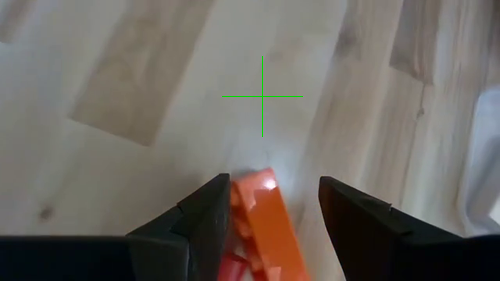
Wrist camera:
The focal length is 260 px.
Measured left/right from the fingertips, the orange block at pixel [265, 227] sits 0.5 centimetres left.
